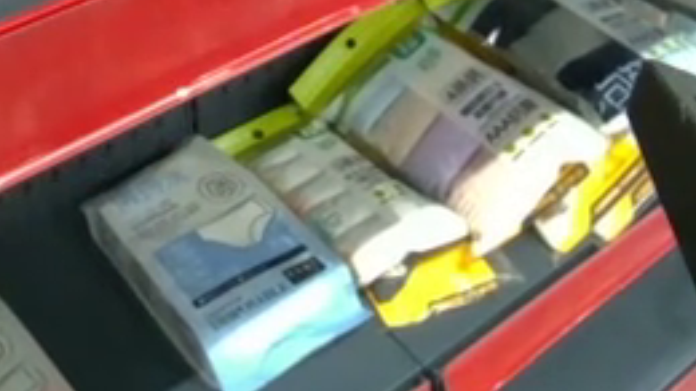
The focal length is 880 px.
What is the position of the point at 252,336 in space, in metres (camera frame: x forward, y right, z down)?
(0.603, -0.067, 0.095)

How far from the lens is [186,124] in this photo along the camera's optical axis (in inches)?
29.89

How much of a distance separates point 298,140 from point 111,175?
0.16 meters

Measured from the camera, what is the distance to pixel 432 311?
0.68 metres

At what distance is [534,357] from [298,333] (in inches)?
8.04

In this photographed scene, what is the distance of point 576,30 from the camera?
75.5 cm

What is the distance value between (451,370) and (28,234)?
1.115ft

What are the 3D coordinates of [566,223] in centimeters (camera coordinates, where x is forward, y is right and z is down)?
(72.1, 16.6, 2.1)

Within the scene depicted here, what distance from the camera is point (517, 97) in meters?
0.72

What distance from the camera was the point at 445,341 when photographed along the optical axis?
0.67m

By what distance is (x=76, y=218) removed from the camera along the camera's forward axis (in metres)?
0.70

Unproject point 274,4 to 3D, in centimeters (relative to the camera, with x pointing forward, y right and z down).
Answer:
(27.0, -2.4, -5.9)

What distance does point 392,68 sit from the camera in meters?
0.77

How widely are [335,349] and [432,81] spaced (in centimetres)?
24.4

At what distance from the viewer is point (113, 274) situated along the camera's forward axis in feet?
2.19

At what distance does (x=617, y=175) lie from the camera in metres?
0.72
